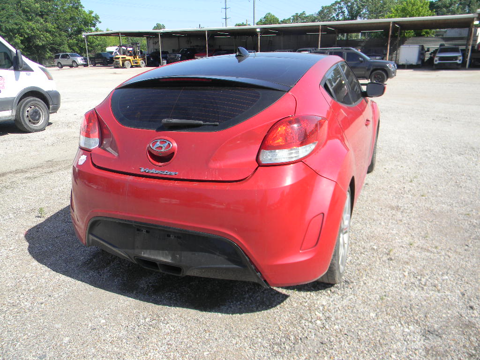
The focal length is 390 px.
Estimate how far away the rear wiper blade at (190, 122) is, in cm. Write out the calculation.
Endpoints: (161, 122), (217, 122)
True span ~ 28.9 cm
Apparent span = 217 - 161 = 56 px
Distance = focal length * true span / apparent span = 390 * 28.9 / 56 = 201.3 cm
